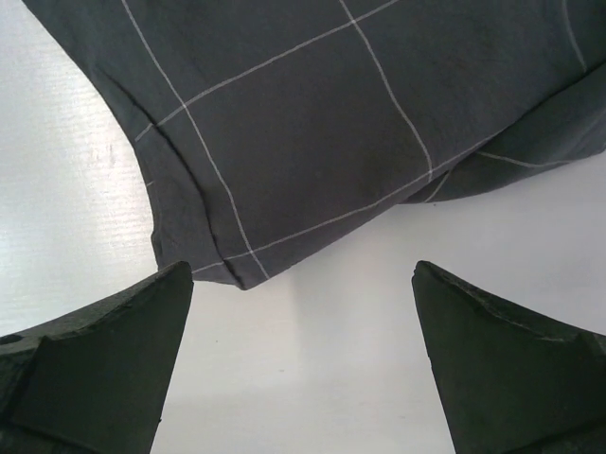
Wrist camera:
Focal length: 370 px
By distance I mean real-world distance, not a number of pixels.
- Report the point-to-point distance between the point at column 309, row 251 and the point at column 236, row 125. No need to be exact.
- Around 3 inches.
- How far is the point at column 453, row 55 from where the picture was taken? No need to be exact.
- Around 7 inches.
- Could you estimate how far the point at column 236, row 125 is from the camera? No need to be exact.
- Around 7 inches.
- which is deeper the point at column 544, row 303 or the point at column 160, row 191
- The point at column 544, row 303.
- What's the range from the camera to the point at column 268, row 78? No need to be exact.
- Around 7 inches.
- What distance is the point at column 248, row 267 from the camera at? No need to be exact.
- Around 7 inches.
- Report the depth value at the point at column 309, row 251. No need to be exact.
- Around 7 inches.
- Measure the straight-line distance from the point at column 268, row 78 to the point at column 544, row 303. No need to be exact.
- Around 9 inches.
